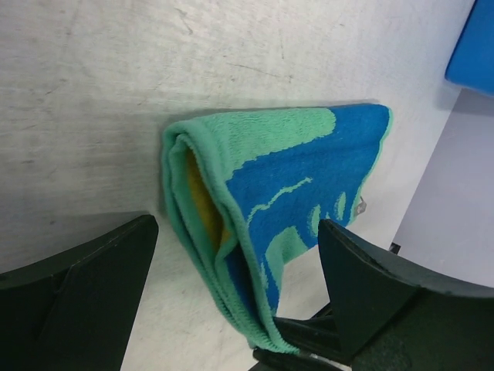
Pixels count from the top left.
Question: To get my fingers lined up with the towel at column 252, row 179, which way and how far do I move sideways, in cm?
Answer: Right by 0.9cm

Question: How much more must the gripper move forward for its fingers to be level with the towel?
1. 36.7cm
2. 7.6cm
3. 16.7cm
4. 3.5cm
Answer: 4

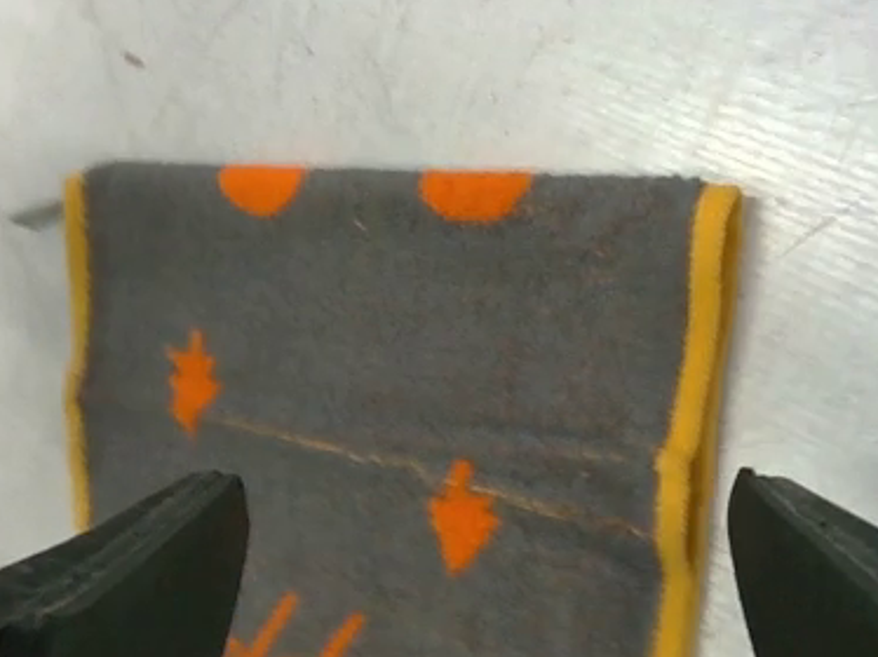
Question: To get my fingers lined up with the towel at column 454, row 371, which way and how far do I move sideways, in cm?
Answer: Left by 0.7cm

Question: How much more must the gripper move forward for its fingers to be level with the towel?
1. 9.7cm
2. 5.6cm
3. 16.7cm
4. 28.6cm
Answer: 1

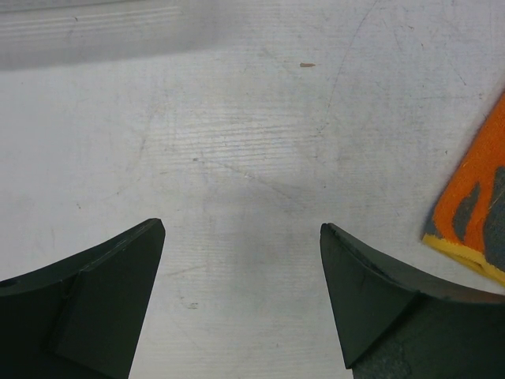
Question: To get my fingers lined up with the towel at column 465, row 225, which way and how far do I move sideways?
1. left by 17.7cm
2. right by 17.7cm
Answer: 2

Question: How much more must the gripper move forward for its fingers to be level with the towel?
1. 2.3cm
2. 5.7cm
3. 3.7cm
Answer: 2

